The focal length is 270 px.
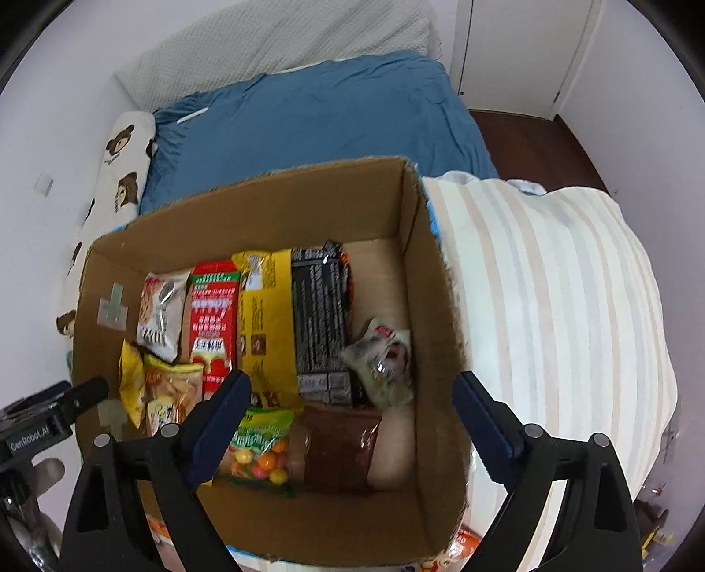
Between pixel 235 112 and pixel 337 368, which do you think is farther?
pixel 235 112

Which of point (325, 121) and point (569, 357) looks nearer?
point (569, 357)

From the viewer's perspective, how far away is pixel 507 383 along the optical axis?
201 millimetres

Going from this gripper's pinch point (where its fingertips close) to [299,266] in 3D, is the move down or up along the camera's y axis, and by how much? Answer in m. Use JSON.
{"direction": "up", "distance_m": 0.064}

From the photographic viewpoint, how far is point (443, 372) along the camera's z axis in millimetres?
153

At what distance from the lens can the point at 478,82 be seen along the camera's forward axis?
4.032ft

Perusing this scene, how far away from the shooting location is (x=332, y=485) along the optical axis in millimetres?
208

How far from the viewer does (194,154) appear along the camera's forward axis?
887mm

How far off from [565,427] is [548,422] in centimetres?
2.6

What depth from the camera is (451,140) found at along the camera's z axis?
72.5 centimetres

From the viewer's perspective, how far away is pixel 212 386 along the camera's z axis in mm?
245

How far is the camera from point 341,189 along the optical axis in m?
0.18

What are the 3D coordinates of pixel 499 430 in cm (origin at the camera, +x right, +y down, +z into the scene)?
(4.6, 4.2, 6.8)

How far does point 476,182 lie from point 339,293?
0.627 feet

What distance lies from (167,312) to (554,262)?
42.6 cm

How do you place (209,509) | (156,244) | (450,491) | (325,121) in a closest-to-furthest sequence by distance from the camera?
(450,491) → (209,509) → (156,244) → (325,121)

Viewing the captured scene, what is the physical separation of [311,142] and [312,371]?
2.776 feet

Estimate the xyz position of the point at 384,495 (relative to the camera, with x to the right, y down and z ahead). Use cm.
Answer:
(3.1, 18.6, 20.3)

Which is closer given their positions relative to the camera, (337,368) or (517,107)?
(337,368)

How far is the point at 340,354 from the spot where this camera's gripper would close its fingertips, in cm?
8.7

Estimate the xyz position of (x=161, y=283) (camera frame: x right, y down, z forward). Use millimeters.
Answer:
(-238, -18, 275)

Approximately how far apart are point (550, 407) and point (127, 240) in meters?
0.45

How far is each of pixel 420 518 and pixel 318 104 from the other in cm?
119.6

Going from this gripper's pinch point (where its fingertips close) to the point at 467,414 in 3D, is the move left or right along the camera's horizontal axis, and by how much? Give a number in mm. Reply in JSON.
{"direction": "right", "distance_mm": 44}

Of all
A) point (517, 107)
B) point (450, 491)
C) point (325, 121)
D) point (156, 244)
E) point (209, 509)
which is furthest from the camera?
point (517, 107)

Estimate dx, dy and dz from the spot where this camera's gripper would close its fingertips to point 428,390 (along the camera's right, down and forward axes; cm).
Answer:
(5.5, 3.1, 5.4)

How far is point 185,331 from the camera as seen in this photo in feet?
0.88
